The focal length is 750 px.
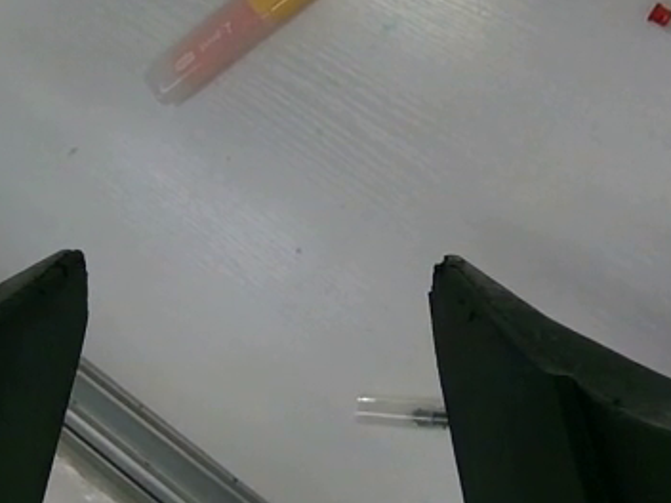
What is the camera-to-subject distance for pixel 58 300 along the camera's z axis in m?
0.13

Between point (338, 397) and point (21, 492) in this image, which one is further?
point (338, 397)

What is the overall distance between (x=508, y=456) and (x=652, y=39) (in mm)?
261

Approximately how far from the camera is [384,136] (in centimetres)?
35.7

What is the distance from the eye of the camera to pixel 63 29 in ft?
1.32

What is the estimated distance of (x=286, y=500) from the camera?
16.72 inches

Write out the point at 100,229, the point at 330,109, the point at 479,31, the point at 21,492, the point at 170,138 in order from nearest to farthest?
the point at 21,492, the point at 479,31, the point at 330,109, the point at 170,138, the point at 100,229

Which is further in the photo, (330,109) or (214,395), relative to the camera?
(214,395)

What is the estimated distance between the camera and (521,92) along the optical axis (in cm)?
33.3

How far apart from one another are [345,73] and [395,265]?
0.317 feet

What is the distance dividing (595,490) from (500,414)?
31 mm

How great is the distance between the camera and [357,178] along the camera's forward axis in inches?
14.44

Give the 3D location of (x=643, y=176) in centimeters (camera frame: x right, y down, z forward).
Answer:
(13.1, -3.3, 32.6)

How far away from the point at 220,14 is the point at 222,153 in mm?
72

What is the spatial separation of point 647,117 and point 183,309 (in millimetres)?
254

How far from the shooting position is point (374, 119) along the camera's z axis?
35.7cm

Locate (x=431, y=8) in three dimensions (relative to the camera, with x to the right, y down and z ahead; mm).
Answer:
(44, -111, 336)

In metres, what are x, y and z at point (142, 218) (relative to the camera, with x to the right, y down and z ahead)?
(-0.108, -0.019, 0.413)

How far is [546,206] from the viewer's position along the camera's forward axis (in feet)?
1.12

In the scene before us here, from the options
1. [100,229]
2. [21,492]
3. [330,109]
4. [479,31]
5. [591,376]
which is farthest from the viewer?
[100,229]

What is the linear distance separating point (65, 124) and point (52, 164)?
26 millimetres

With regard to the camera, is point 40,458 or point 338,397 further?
point 338,397

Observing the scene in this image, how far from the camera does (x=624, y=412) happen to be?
77 millimetres
